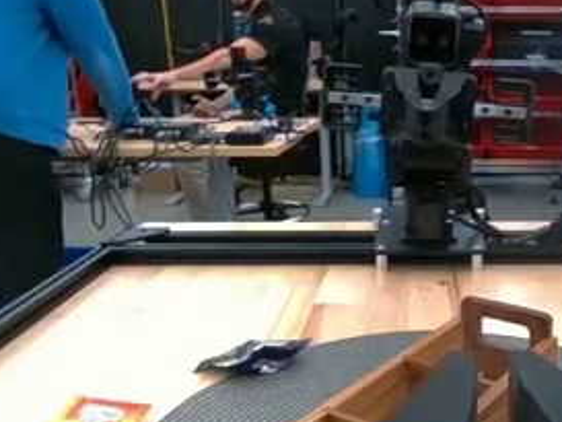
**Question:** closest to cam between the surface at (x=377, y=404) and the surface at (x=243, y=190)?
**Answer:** the surface at (x=377, y=404)

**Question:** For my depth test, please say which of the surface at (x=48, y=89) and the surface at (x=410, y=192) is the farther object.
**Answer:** the surface at (x=48, y=89)

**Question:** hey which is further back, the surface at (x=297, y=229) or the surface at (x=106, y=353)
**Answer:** the surface at (x=297, y=229)

